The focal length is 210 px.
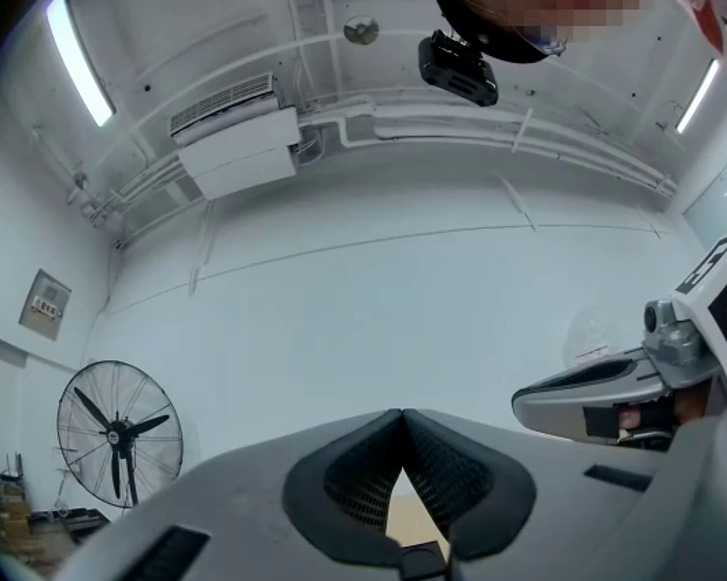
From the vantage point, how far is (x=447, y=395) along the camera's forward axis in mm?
795

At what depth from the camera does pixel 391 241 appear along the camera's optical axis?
4.183 feet

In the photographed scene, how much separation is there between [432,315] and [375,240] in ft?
1.983

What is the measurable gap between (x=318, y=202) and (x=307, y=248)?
1.602 feet

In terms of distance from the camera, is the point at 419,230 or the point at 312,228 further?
the point at 312,228

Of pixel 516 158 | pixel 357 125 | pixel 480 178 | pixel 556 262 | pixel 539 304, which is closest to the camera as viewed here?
pixel 539 304

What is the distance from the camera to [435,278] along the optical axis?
109.9cm

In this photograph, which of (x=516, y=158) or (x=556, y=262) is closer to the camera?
(x=556, y=262)

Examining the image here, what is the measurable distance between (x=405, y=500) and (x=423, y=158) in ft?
8.121

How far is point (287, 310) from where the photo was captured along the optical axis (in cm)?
113.2

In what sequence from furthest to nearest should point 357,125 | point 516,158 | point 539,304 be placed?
point 516,158
point 357,125
point 539,304

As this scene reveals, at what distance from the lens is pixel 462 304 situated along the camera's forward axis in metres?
0.998

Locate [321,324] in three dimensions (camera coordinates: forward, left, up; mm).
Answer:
(1061, 217, -171)

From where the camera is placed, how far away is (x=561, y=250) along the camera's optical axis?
42.69 inches

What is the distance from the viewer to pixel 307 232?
1.423 metres

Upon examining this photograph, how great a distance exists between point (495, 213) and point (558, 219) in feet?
2.026

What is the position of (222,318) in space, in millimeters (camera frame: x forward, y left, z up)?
(1172, 866, -157)

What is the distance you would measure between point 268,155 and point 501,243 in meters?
1.737

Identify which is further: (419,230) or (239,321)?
(419,230)

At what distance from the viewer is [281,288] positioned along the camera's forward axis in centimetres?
121.3

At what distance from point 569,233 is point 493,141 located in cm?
95.1

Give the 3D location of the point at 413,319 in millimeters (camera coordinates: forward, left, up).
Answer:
(999, -247, -146)

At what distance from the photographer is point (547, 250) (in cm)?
109.7
